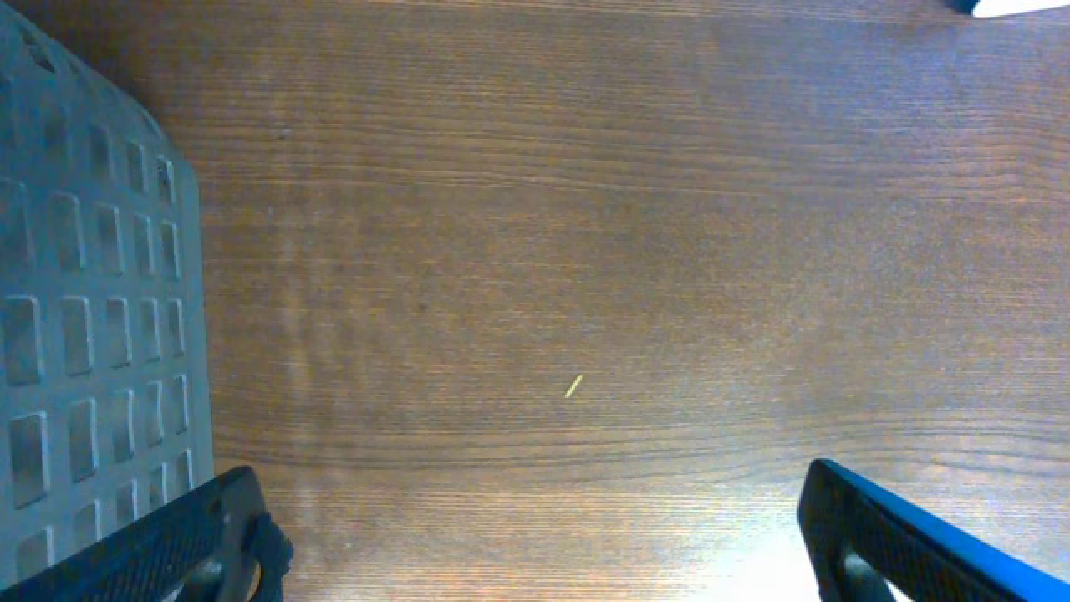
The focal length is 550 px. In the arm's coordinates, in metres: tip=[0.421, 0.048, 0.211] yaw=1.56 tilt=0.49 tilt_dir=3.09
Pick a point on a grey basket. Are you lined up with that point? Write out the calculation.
Grey basket: at (106, 415)
Where the gripper would land: (526, 372)
Gap right in the picture ~ -0.170 m
Gap up in the picture ~ -0.010 m
Picture right, in the arm's axes = (cos(yaw), sin(yaw)) = (cos(1.56), sin(1.56)) = (0.011, 1.000)
Picture up, in the arm's axes = (-sin(yaw), cos(yaw)) = (-1.000, 0.011)
Move = gap right * picture right + gap up * picture up = -0.170 * (0.011, 1.000) + (-0.010) * (-1.000, 0.011) = (0.008, -0.170) m
Target = tip + move = (0.421, 0.048) + (0.008, -0.170) = (0.429, -0.122) m
Distance to move = sqrt(0.008**2 + (-0.170)**2) = 0.170 m
Lined up (within 0.02 m)? 0.170 >= 0.02, so no
